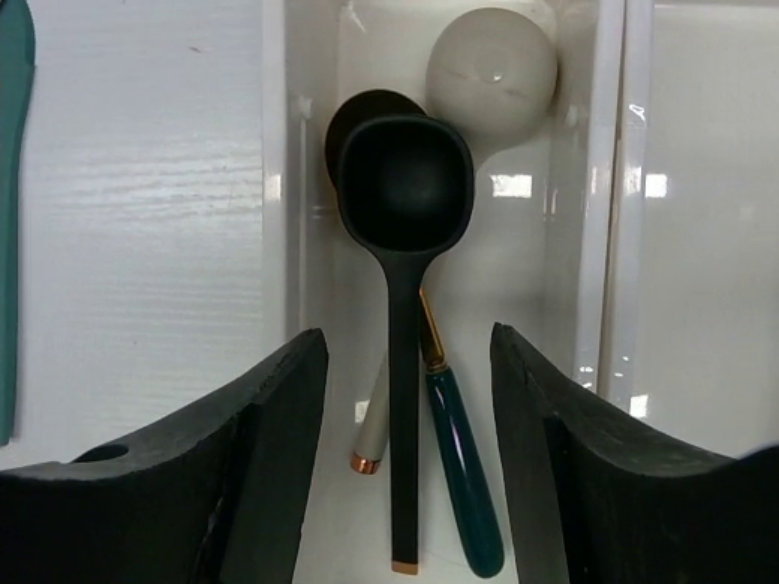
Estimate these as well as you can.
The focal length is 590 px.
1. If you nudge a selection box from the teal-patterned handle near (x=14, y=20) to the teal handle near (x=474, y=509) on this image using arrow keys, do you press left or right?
Right.
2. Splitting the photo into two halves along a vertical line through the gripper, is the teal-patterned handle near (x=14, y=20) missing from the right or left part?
Right.
